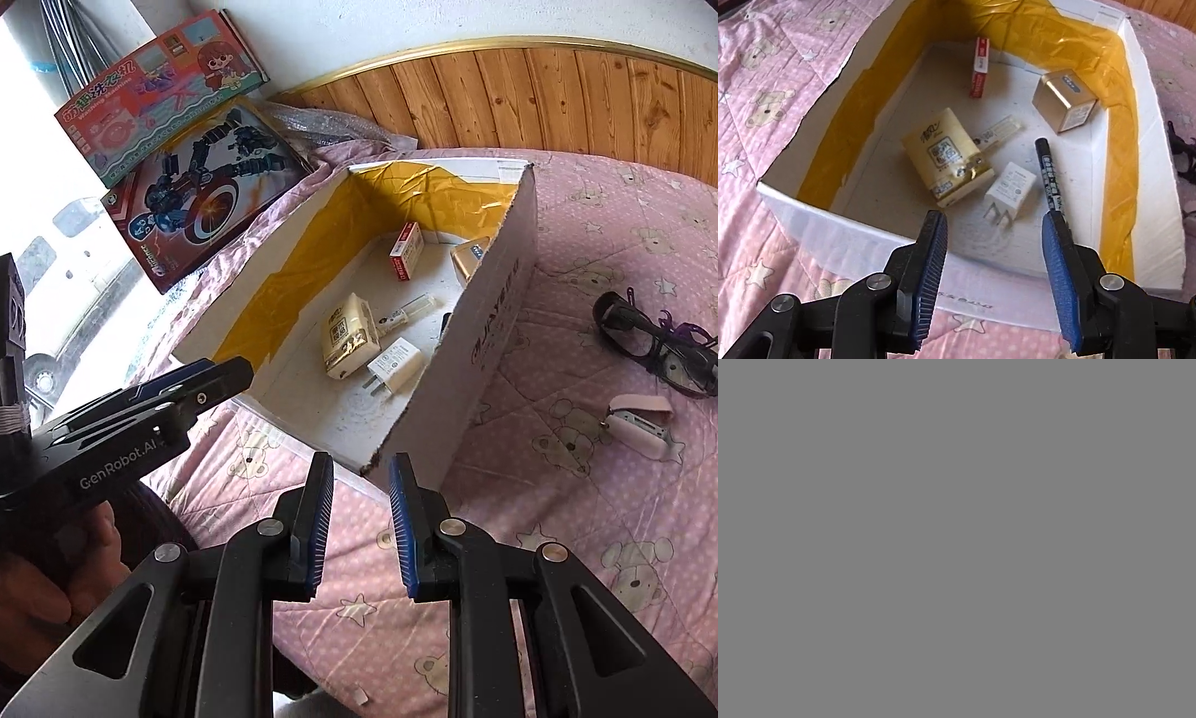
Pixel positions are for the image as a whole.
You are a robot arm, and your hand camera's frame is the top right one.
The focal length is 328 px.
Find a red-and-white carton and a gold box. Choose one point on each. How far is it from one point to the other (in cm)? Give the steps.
Red-and-white carton: at (980, 73), depth: about 33.9 cm
Gold box: at (1063, 102), depth: about 32.3 cm
Gap in the image plane: about 9.0 cm
Depth gap = 33.9 - 32.3 = 1.6 cm
Straight-line distance = sqrt(gap in the image plane^2 + depth gap^2) = sqrt(9.0^2 + 1.6^2) = 9.1 cm
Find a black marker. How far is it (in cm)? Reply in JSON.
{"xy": [1051, 176], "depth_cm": 30.1}
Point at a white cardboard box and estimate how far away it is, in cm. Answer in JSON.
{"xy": [1155, 155], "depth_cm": 20.4}
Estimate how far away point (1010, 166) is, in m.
0.29
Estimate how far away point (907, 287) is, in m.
0.08
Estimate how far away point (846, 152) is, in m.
0.24
